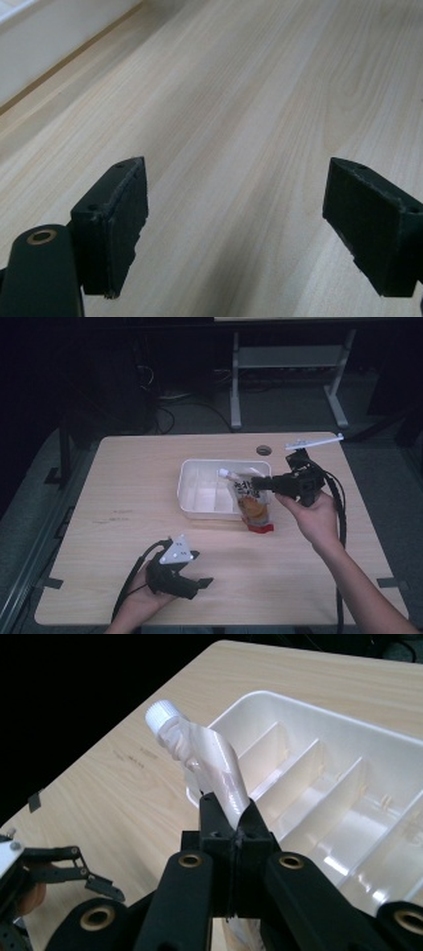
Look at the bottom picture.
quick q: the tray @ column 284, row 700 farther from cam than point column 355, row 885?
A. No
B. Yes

B. Yes

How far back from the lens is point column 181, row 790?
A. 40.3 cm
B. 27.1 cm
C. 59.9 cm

A. 40.3 cm

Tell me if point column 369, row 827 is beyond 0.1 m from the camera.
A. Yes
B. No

A. Yes

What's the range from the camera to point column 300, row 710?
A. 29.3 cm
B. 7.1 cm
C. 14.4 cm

A. 29.3 cm

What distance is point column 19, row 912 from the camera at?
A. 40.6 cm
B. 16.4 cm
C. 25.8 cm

C. 25.8 cm

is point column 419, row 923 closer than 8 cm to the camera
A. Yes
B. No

A. Yes

